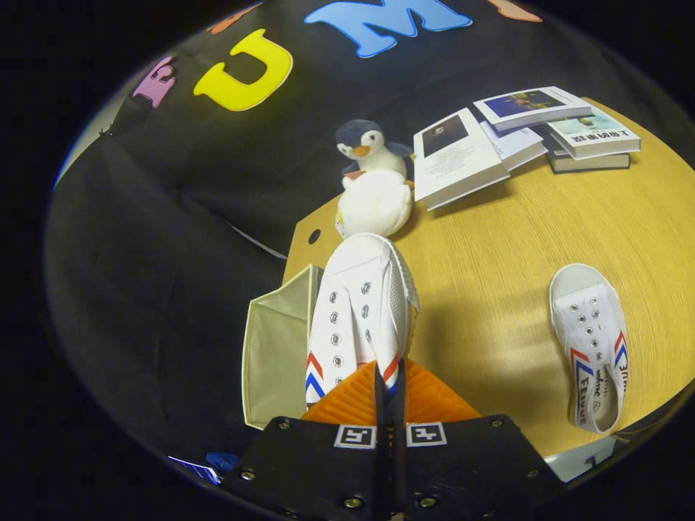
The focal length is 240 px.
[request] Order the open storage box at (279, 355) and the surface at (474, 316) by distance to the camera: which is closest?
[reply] The surface at (474, 316)
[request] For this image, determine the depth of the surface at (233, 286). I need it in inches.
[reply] ~38.4 inches
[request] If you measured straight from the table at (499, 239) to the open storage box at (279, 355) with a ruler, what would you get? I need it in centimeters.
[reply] ~44.5 centimeters
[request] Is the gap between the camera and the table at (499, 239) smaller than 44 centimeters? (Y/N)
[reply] Y
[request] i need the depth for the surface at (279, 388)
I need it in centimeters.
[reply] ~35.9 centimeters
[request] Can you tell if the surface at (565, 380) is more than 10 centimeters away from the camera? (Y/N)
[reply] Y
